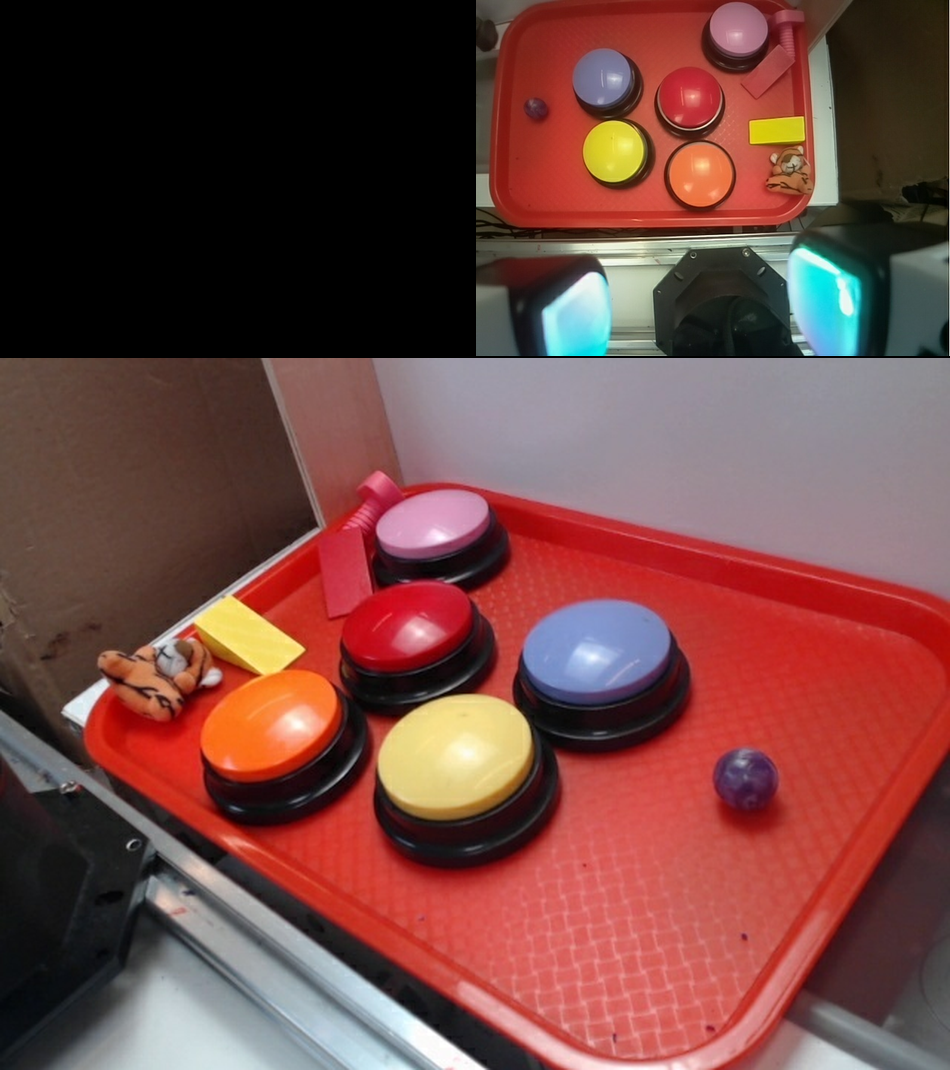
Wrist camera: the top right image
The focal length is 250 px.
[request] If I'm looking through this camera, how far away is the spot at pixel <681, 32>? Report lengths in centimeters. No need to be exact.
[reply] 32cm
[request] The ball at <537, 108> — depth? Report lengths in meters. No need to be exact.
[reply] 0.29m
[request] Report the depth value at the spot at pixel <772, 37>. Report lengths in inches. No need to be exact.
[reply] 12in
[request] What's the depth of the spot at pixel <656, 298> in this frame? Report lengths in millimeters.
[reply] 277mm
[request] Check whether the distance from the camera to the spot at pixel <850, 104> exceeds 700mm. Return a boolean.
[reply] False
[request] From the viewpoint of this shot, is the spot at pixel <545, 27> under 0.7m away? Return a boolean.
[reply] True
